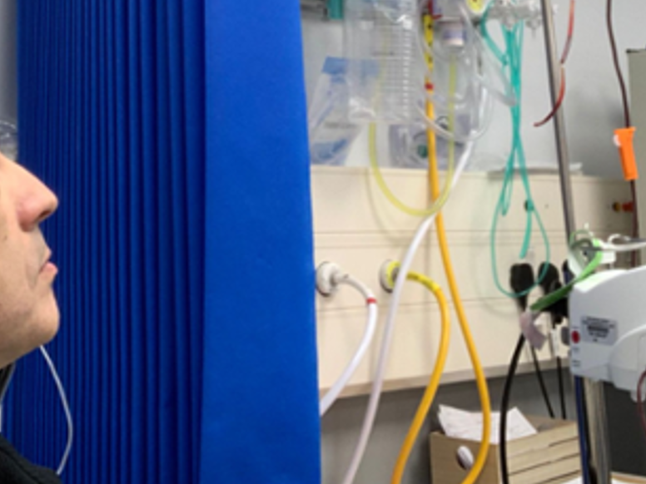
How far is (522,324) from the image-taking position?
1.39 metres

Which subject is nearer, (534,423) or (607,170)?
(534,423)

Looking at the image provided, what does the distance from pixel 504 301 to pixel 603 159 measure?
0.70 metres

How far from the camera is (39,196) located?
3.12 ft

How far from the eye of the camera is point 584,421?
1.39 m

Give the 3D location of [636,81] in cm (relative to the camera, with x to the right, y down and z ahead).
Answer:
(78, -40, 225)

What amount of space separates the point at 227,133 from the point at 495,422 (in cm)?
124

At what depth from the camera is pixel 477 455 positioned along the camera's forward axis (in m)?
1.92

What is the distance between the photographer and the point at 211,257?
41.6 inches

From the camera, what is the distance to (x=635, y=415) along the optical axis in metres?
2.57

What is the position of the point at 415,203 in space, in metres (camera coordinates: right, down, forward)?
(0.21, -0.09, 2.03)

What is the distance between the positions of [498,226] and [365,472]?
26.2 inches

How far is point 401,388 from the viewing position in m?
2.04

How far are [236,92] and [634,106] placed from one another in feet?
4.83

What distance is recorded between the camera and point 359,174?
193cm

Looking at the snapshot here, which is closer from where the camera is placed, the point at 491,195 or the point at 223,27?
the point at 223,27

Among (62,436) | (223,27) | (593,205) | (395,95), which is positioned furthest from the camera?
(593,205)

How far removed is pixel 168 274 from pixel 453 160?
1.06 m

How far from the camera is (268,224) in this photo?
1.10 metres

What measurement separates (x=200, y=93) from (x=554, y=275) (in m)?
1.38

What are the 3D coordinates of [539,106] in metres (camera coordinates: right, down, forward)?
(0.59, -0.37, 2.46)

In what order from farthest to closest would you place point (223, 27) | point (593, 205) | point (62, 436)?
point (593, 205)
point (62, 436)
point (223, 27)

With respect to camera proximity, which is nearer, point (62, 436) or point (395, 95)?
point (62, 436)
